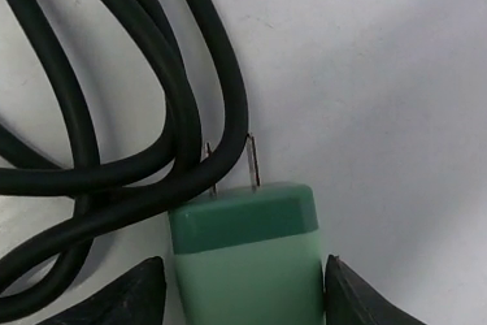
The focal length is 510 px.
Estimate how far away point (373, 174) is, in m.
0.173
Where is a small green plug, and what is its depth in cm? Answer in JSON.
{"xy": [248, 293], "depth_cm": 13.9}
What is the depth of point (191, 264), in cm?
13.6
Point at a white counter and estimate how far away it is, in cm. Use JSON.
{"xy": [459, 59], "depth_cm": 17.8}
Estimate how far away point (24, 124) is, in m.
0.145
